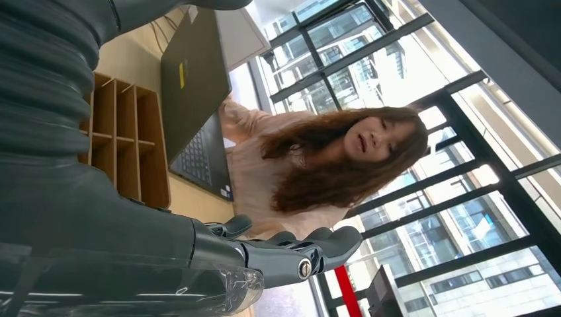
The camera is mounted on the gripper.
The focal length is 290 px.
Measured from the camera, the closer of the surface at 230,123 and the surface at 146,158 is the surface at 146,158.
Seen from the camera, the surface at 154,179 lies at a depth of 36.0 centimetres.
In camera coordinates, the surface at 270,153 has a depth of 83.9 centimetres.
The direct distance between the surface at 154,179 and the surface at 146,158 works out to 4.0 centimetres.
